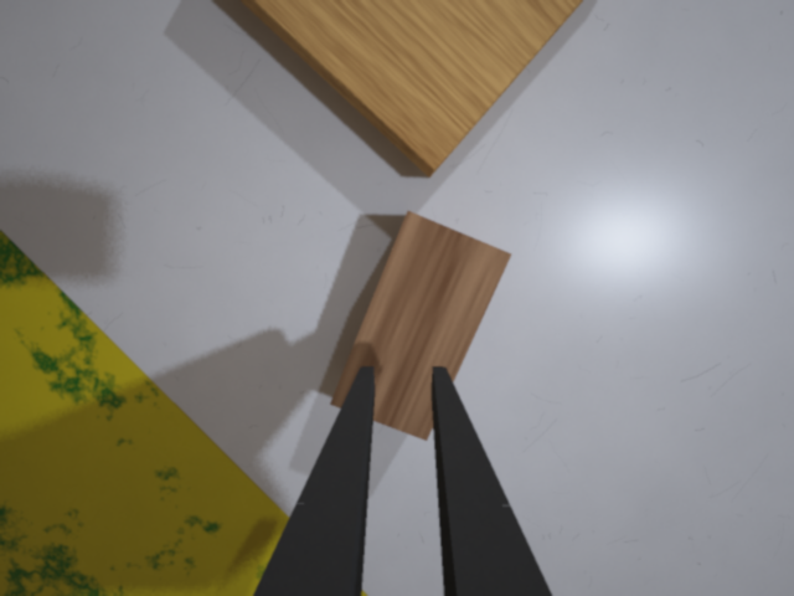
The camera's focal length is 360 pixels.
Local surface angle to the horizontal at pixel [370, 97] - 1 deg
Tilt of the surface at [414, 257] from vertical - 90 deg
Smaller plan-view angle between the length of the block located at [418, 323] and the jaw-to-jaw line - 68 deg
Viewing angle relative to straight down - 9 deg
